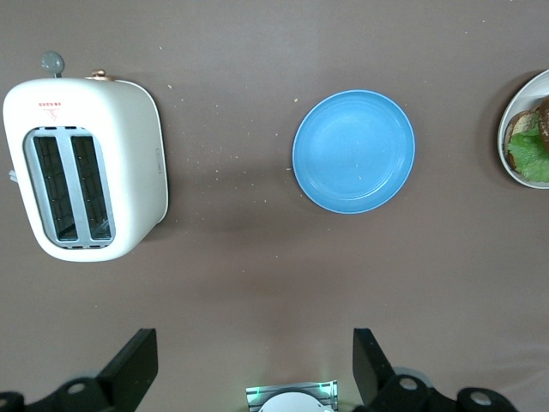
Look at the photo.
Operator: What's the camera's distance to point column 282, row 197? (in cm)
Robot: 57.1
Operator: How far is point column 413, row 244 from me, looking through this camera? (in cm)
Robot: 61.0
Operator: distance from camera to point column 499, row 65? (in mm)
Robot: 518
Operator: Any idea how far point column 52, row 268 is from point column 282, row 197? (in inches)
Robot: 17.1
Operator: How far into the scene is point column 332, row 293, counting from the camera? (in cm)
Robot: 63.6
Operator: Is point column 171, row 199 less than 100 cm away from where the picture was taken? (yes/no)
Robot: yes
